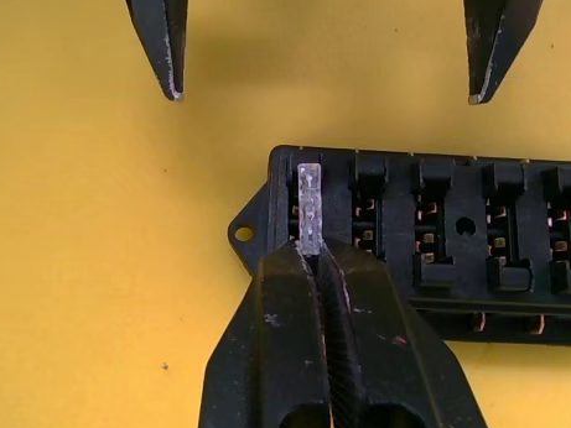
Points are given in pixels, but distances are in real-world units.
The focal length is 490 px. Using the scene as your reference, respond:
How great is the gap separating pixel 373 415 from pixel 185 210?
0.084m

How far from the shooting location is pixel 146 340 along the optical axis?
0.120 metres

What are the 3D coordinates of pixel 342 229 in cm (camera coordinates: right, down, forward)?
(1.2, 0.3, 10.5)

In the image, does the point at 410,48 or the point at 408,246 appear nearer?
the point at 408,246

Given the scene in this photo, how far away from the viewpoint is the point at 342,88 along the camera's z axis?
0.459 ft

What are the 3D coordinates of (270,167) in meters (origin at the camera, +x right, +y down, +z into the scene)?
(-0.004, -0.011, 0.114)

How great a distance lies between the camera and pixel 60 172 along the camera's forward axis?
130 mm

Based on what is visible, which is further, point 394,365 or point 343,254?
point 343,254

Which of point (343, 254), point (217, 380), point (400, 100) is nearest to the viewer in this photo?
point (217, 380)

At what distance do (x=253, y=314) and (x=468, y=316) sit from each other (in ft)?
0.212

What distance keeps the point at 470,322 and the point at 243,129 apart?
0.076 m

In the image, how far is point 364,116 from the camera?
137 mm

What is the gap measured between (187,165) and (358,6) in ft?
0.237

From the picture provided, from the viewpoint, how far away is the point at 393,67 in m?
0.143

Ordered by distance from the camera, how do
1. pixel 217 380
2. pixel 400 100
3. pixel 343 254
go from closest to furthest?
pixel 217 380, pixel 343 254, pixel 400 100

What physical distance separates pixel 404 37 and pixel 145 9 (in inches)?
3.27

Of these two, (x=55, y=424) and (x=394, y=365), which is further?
(x=55, y=424)

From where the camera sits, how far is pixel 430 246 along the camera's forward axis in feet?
0.349

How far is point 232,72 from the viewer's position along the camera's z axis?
0.141m

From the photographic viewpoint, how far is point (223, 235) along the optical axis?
0.417ft

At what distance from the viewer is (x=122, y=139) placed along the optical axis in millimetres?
134

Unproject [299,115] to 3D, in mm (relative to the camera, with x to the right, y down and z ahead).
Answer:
(3, -28, 136)

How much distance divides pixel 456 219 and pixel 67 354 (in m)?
0.098
